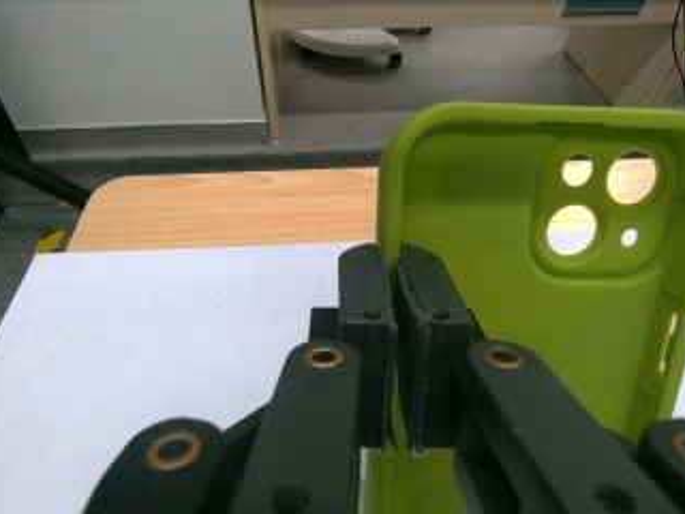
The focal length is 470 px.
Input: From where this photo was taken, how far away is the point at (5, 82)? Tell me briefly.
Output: Somewhere near 1.21 m.
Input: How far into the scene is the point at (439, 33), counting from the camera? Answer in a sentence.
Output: It's roughly 1.94 m from the lens.
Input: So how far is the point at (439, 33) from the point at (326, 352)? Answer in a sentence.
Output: It's about 2.13 m.
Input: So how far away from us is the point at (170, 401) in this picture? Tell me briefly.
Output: Roughly 0.21 m from the viewpoint.
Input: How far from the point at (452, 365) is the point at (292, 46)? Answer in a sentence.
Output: I get 1.99 m.
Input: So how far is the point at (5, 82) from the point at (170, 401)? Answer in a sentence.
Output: That's roughly 1.39 m.
